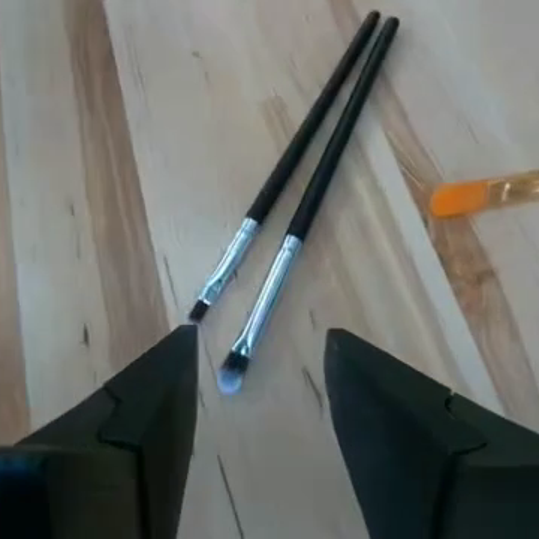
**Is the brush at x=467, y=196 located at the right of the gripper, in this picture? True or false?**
true

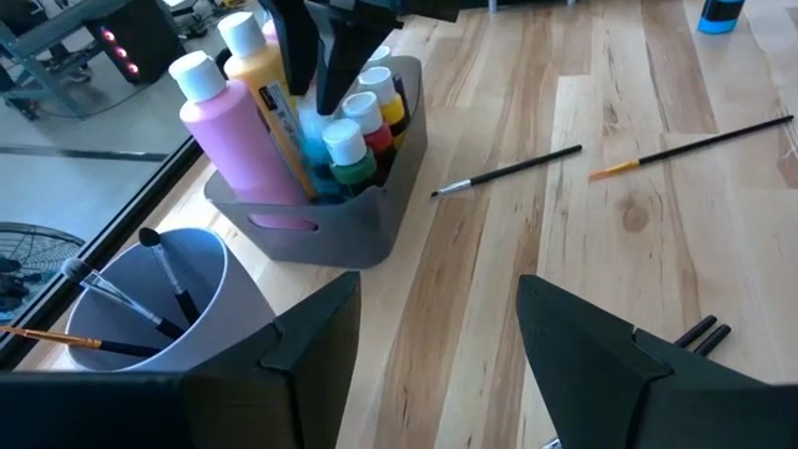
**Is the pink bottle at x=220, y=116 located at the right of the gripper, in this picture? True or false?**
false

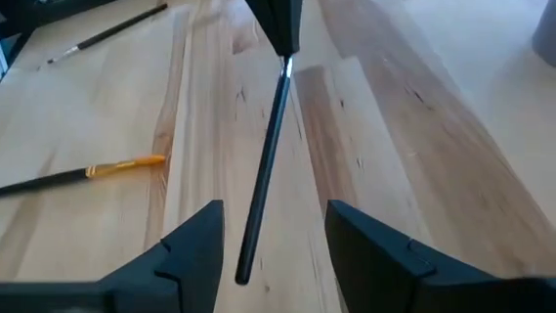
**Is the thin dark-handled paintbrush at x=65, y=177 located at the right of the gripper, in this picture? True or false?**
false

